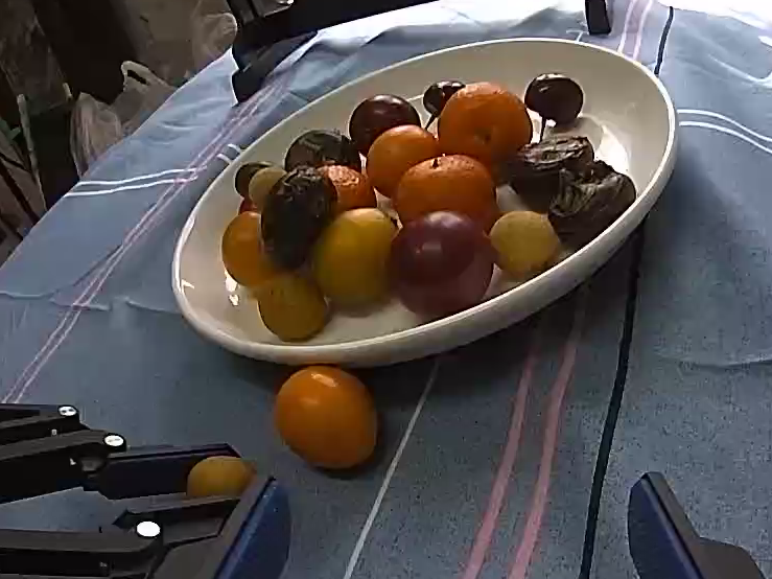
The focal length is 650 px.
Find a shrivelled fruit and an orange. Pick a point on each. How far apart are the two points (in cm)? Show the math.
Shrivelled fruit: pixel (298, 210), depth ≈ 25.3 cm
Orange: pixel (321, 413), depth ≈ 20.8 cm
Offset across the image ≈ 7.8 cm
Depth offset = 25.3 - 20.8 = 4.5 cm
Distance = √(offset across the image² + depth offset²) = √(7.8² + 4.5²) = 9.0 cm
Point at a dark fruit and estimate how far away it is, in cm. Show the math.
Pixel: (443, 253)
Edge pixels: (390, 264), (493, 264)
Size in pixels = 493 - 390 = 103 px
True size ≈ 3.9 cm
Distance from the camera = focal length × true size / size in pixels = 650 × 3.9 / 103 = 24.6 cm
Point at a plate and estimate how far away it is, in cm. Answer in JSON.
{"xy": [628, 120], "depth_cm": 29.8}
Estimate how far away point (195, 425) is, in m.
0.261
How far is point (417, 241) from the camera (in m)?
0.235
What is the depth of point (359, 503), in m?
0.211
